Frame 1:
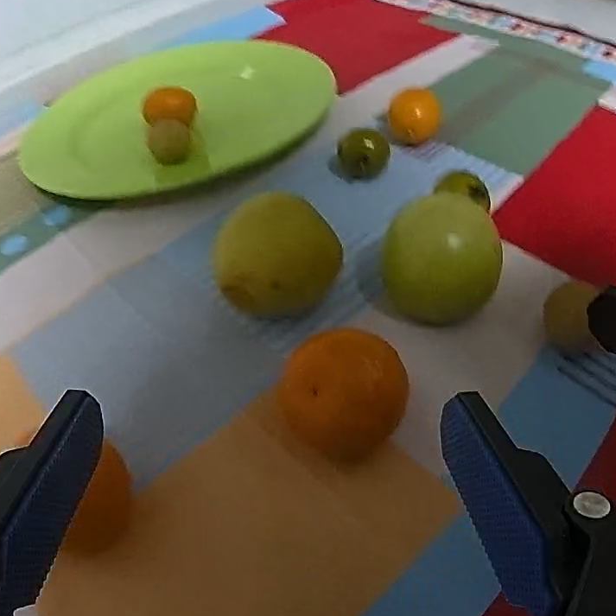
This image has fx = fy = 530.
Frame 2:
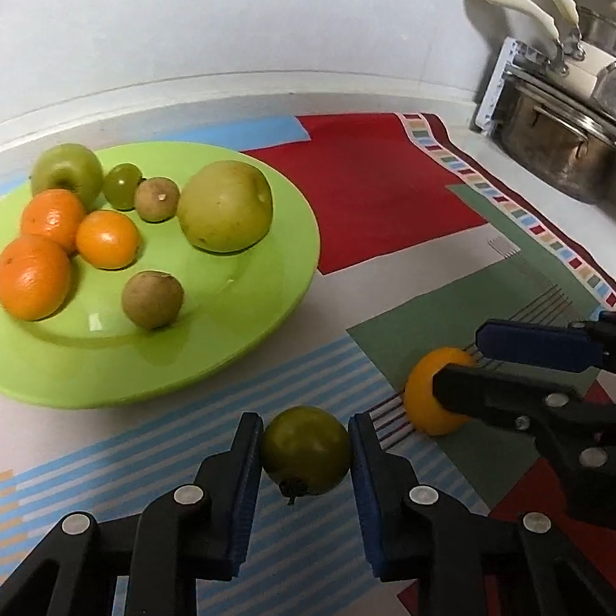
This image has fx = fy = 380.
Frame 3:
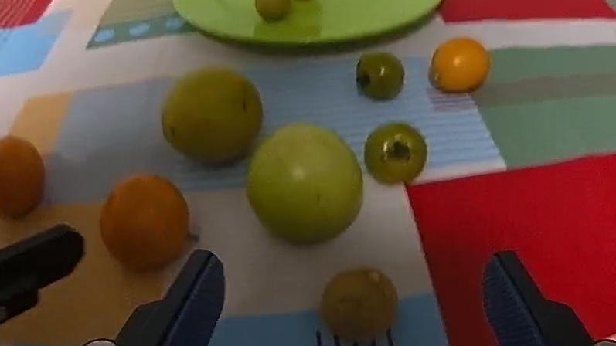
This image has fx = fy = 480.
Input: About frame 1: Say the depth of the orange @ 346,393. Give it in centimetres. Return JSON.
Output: {"result_cm": 14.8}
